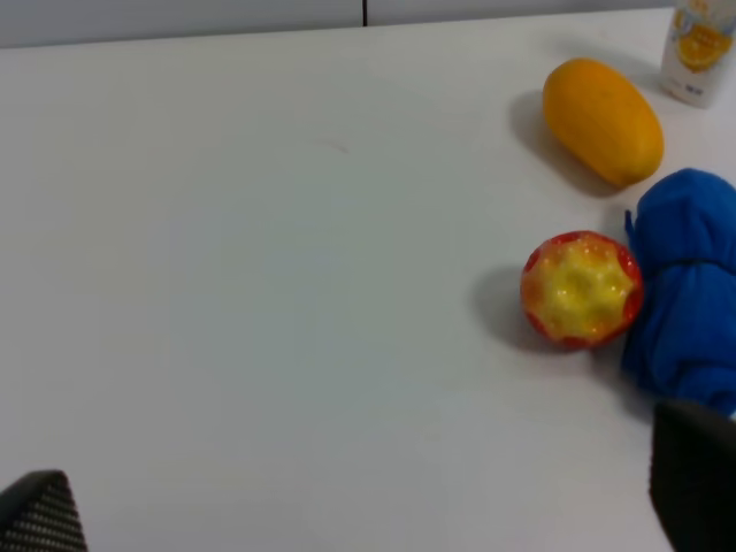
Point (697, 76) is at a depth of 55.9 centimeters.
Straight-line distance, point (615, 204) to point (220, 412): 31.6 centimeters.
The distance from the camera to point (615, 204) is 51.5 centimeters.
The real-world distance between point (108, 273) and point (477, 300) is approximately 24.9 centimeters.
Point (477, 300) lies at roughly 46.3 centimeters from the camera.
